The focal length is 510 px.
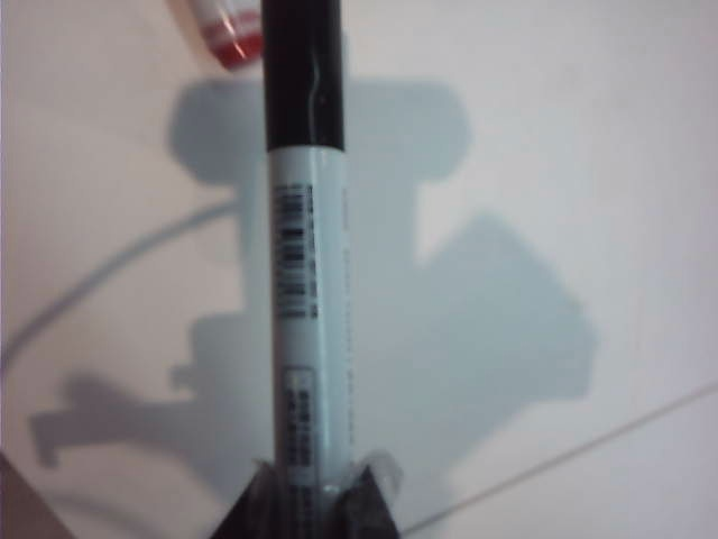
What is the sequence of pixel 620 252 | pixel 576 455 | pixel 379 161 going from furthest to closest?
1. pixel 576 455
2. pixel 620 252
3. pixel 379 161

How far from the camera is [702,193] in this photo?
0.613 feet

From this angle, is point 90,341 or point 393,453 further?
point 393,453

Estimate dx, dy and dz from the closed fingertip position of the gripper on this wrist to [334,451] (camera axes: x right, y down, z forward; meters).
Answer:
(0.003, -0.002, 0.003)

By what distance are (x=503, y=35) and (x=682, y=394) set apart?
0.543 feet

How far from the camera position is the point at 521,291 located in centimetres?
18.5

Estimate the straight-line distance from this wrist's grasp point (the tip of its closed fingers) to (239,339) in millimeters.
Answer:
83

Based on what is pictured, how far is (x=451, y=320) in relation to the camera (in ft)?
0.60

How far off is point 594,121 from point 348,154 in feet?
0.27

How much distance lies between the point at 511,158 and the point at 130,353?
139 mm

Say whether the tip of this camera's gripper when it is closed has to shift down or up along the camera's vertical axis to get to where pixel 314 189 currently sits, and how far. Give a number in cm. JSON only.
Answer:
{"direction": "up", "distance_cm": 5.2}

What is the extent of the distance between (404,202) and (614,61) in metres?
0.08

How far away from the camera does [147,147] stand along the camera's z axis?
147mm

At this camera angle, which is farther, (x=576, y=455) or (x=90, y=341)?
(x=576, y=455)

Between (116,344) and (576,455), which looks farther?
(576,455)

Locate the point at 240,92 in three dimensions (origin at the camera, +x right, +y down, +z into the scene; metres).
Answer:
(-0.036, -0.050, 0.147)

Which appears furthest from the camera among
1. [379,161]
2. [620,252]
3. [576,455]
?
[576,455]

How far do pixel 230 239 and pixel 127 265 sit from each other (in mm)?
32

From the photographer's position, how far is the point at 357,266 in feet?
0.56

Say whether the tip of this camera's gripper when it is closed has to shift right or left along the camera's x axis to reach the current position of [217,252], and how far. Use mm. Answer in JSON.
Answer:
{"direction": "left", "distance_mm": 37}

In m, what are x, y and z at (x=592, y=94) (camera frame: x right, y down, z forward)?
(0.074, -0.056, 0.167)

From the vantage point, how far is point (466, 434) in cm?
20.1

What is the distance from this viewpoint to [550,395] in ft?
0.67

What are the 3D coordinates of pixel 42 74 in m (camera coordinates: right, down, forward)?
(-0.086, -0.052, 0.136)

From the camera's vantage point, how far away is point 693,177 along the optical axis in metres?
0.18

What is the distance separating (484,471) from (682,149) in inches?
5.58

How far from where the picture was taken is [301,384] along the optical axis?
0.10 m
